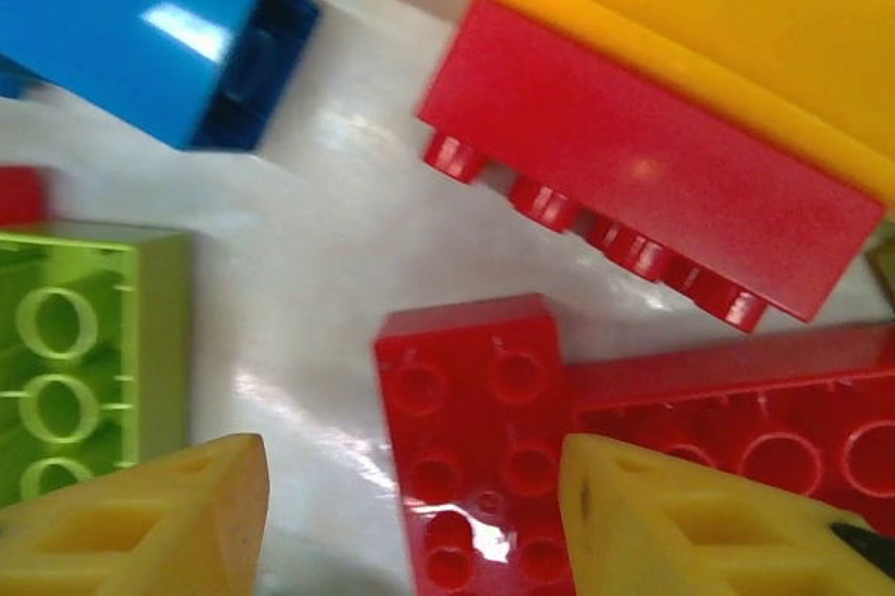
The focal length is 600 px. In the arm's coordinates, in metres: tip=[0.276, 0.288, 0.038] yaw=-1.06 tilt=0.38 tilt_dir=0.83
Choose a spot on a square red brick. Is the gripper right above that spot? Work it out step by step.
Square red brick: pixel (478, 445)
Where the gripper would land: (419, 439)
Offset right in the image ≈ 0.011 m
Offset up in the image ≈ -0.001 m
Image right, in the arm's axes = (cos(yaw), sin(yaw)) = (cos(-1.06), sin(-1.06)) = (0.489, -0.872)
Image up, in the arm's axes = (-sin(yaw), cos(yaw)) = (0.872, 0.489)
Move = offset right * image right + offset up * image up = 0.011 * (0.489, -0.872) + (-0.001) * (0.872, 0.489) = (0.005, -0.010) m
Goal = tip + move = (0.276, 0.288) + (0.005, -0.010) = (0.281, 0.278) m
Length of the move = sqrt(0.005^2 + (-0.010)^2) = 0.011 m
Lined up (within 0.02 m)? 0.011 < 0.02, so yes
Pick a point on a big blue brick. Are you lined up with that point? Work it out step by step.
Big blue brick: pixel (122, 5)
Where the gripper would land: (419, 439)
Offset right in the image ≈ -0.042 m
Offset up in the image ≈ 0.069 m
Image right, in the arm's axes = (cos(yaw), sin(yaw)) = (cos(-1.06), sin(-1.06)) = (0.489, -0.872)
Image up, in the arm's axes = (-sin(yaw), cos(yaw)) = (0.872, 0.489)
Move = offset right * image right + offset up * image up = -0.042 * (0.489, -0.872) + 0.069 * (0.872, 0.489) = (0.040, 0.070) m
Goal = tip + move = (0.276, 0.288) + (0.040, 0.070) = (0.316, 0.358) m
Length of the move = sqrt(0.040^2 + 0.070^2) = 0.081 m
Lined up (within 0.02 m)? 0.081 >= 0.02, so no
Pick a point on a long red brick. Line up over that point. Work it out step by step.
Long red brick: pixel (653, 156)
Where the gripper would land: (419, 439)
Offset right in the image ≈ 0.034 m
Offset up in the image ≈ 0.047 m
Image right, in the arm's axes = (cos(yaw), sin(yaw)) = (cos(-1.06), sin(-1.06)) = (0.489, -0.872)
Image up, in the arm's axes = (-sin(yaw), cos(yaw)) = (0.872, 0.489)
Move = offset right * image right + offset up * image up = 0.034 * (0.489, -0.872) + 0.047 * (0.872, 0.489) = (0.058, -0.007) m
Goal = tip + move = (0.276, 0.288) + (0.058, -0.007) = (0.334, 0.281) m
Length of the move = sqrt(0.058^2 + (-0.007)^2) = 0.058 m
Lined up before the move (within 0.02 m)? 0.058 >= 0.02, so no
